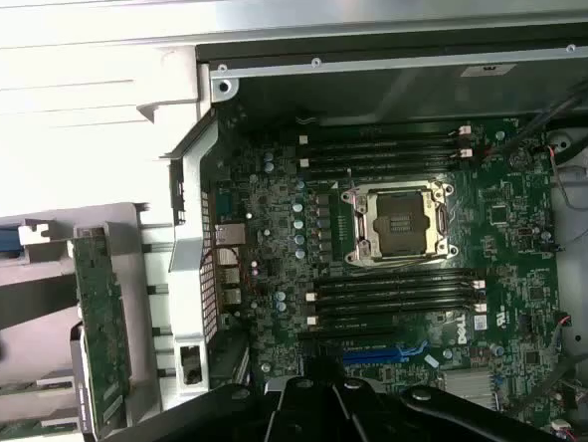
- Of the surface at x=87, y=405 and the motherboard at x=275, y=251, which sits deeper in the scene?
- the motherboard at x=275, y=251
- Which lies at a shorter distance from the camera: the surface at x=183, y=330 or the surface at x=176, y=432?
- the surface at x=176, y=432
- how far is the motherboard at x=275, y=251 from the surface at x=87, y=405 in real life
- 188 millimetres
- Quick one: depth of the surface at x=577, y=173?
- 375 millimetres
